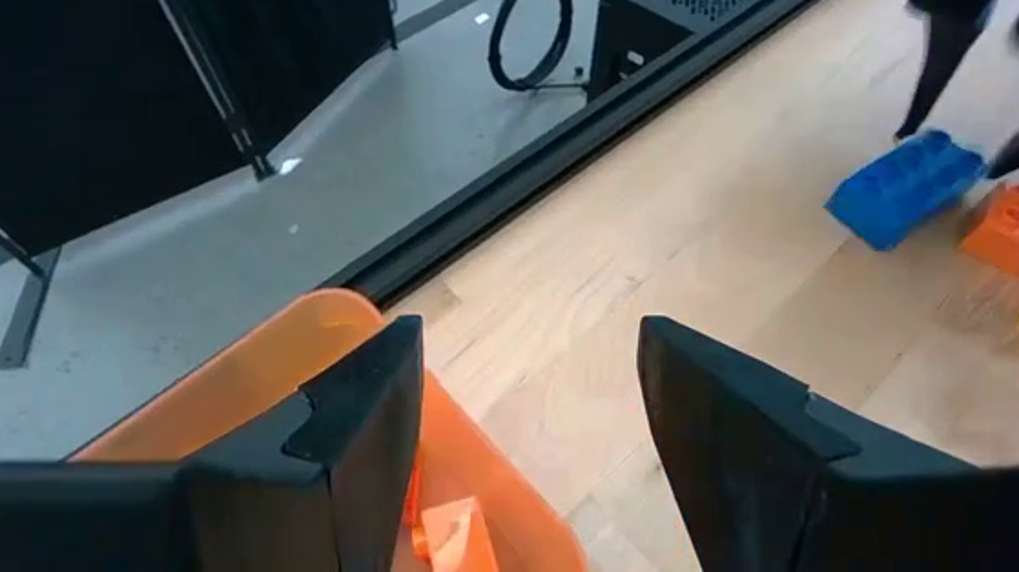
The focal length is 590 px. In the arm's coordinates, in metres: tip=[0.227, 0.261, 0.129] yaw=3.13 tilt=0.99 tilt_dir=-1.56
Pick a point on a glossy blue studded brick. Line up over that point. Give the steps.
Glossy blue studded brick: pixel (921, 177)
Where the gripper would land: (521, 464)
Offset right in the image ~ 0.187 m
Offset up in the image ~ 0.135 m
Image right, in the arm's axes = (cos(yaw), sin(yaw)) = (cos(3.13), sin(3.13)) = (-1.000, 0.012)
Image up, in the arm's axes = (-sin(yaw), cos(yaw)) = (-0.012, -1.000)
Move = offset right * image right + offset up * image up = 0.187 * (-1.000, 0.012) + 0.135 * (-0.012, -1.000) = (-0.189, -0.133) m
New position = tip + move = (0.227, 0.261) + (-0.189, -0.133) = (0.038, 0.128) m
Distance to move = sqrt((-0.189)**2 + (-0.133)**2) = 0.231 m
Lined up to begin with (within 0.02 m)? 0.231 >= 0.02, so no
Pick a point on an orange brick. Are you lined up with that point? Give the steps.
Orange brick: pixel (1007, 243)
Where the gripper would land: (521, 464)
Offset right in the image ~ 0.216 m
Offset up in the image ~ 0.104 m
Image right, in the arm's axes = (cos(yaw), sin(yaw)) = (cos(3.13), sin(3.13)) = (-1.000, 0.012)
Image up, in the arm's axes = (-sin(yaw), cos(yaw)) = (-0.012, -1.000)
Move = offset right * image right + offset up * image up = 0.216 * (-1.000, 0.012) + 0.104 * (-0.012, -1.000) = (-0.217, -0.101) m
New position = tip + move = (0.227, 0.261) + (-0.217, -0.101) = (0.010, 0.160) m
Distance to move = sqrt((-0.217)**2 + (-0.101)**2) = 0.239 m
Lined up (within 0.02 m)? 0.239 >= 0.02, so no
